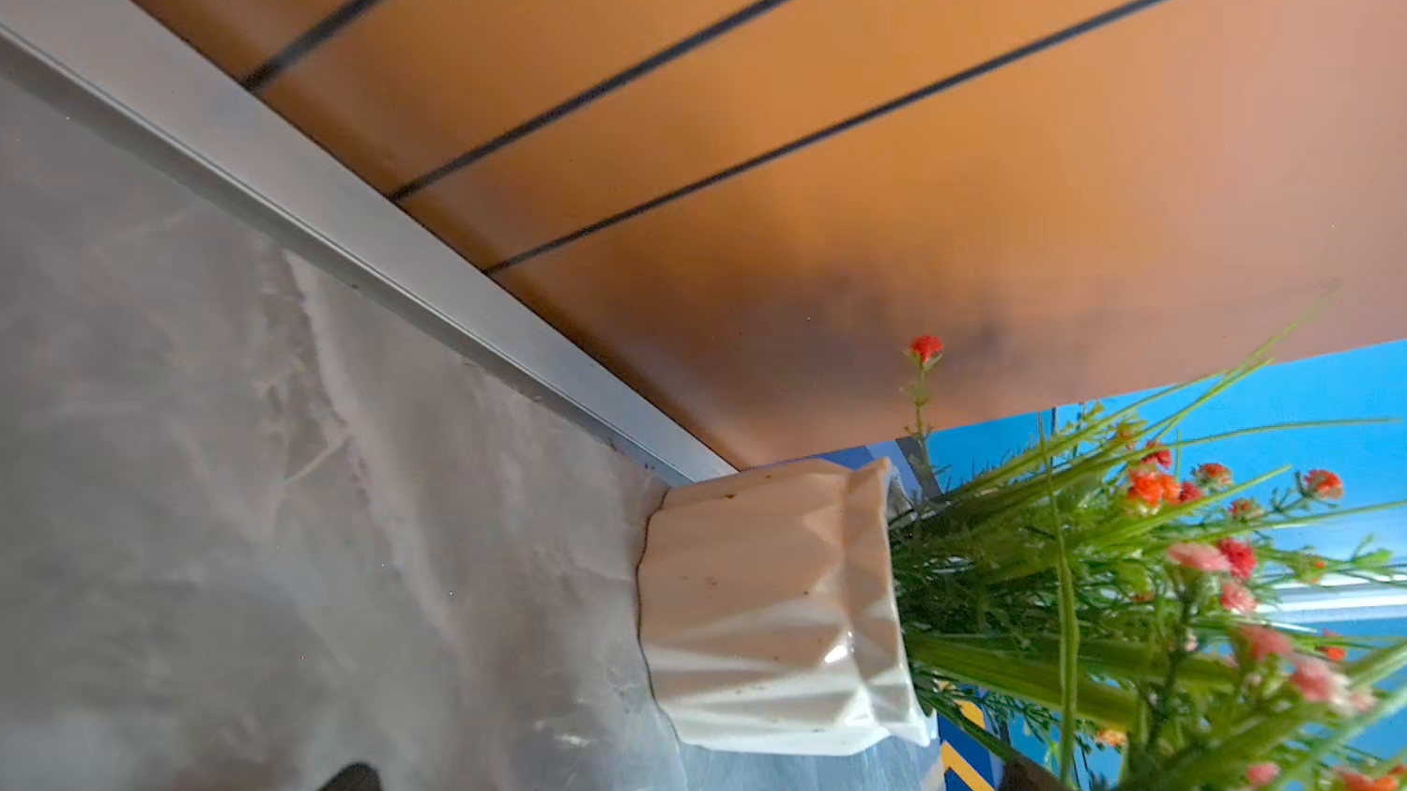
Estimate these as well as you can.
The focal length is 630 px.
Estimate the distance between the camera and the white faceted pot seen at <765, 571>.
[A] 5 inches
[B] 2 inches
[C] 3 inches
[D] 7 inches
D
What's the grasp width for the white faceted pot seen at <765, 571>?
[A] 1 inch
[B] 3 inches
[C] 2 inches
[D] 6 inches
B
